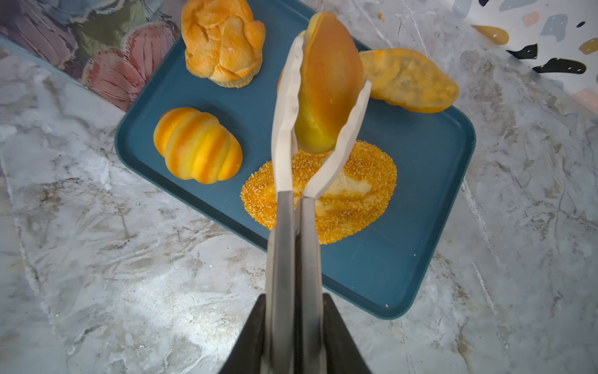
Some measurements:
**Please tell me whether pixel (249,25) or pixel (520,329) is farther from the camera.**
pixel (520,329)

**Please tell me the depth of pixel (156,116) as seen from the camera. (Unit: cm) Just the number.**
24.1

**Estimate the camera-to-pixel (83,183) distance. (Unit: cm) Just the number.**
23.0

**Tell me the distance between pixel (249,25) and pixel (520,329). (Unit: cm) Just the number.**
48.2

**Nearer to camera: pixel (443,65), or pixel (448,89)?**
pixel (448,89)

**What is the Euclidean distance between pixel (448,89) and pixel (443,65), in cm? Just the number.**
9.3

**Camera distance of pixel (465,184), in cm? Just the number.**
28.6

